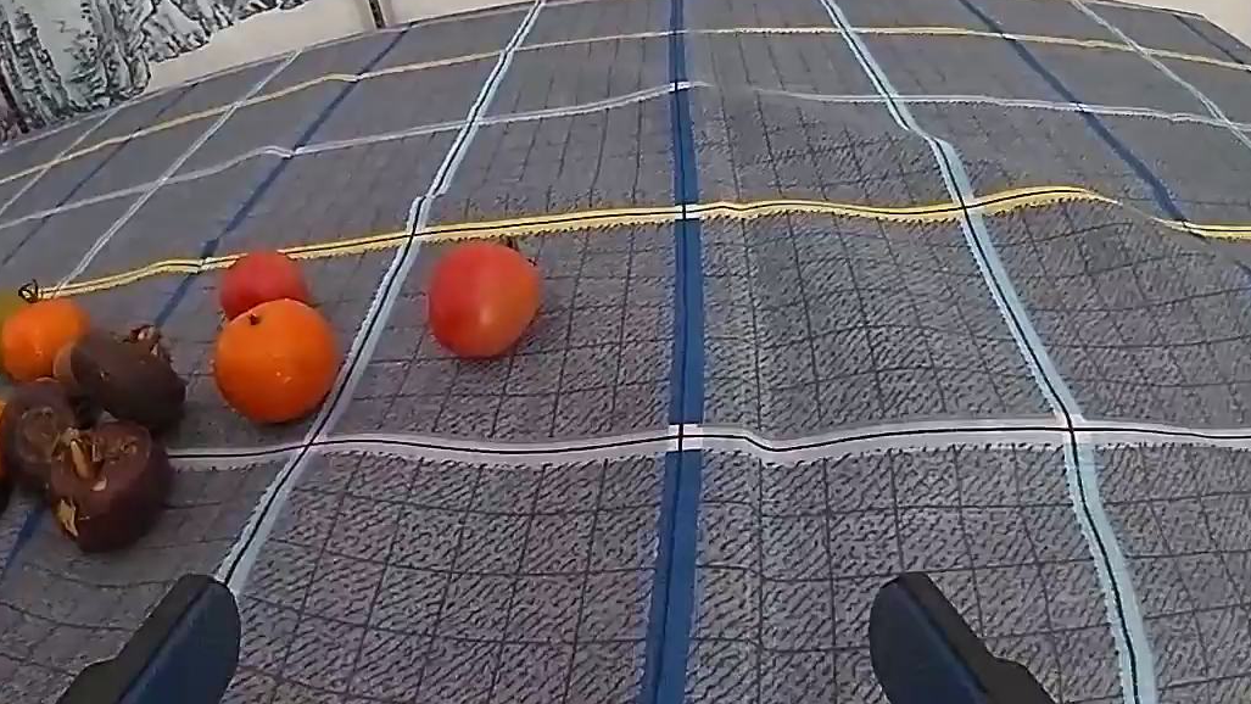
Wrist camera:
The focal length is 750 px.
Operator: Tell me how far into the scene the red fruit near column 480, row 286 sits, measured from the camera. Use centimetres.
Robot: Close to 21.4 centimetres.
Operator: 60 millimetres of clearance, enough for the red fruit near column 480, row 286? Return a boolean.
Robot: true
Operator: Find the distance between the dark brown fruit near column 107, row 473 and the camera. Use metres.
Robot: I'd say 0.187 metres.
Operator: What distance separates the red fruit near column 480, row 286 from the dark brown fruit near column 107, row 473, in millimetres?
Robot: 123 millimetres
